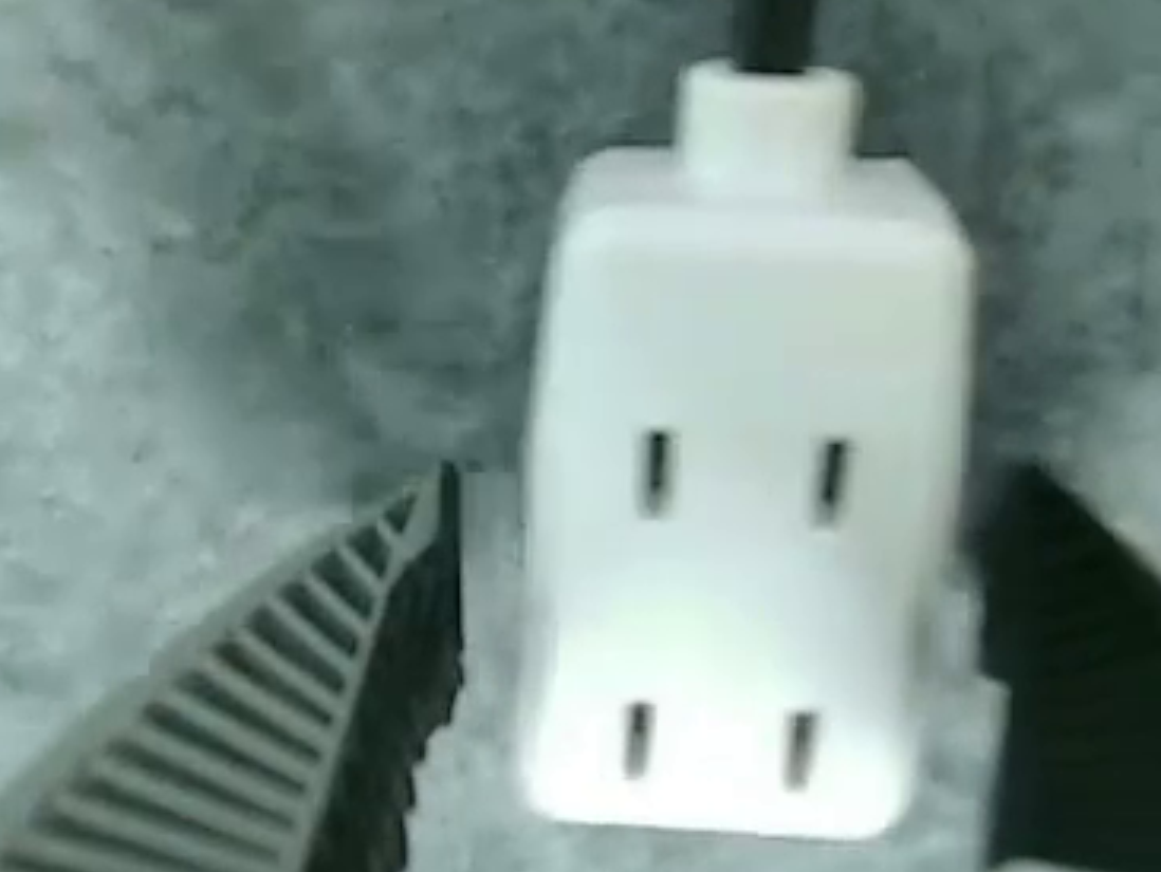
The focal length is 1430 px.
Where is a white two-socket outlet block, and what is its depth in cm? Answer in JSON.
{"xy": [756, 309], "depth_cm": 10.7}
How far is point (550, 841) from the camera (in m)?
0.16
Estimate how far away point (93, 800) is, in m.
0.09
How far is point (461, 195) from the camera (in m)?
0.13
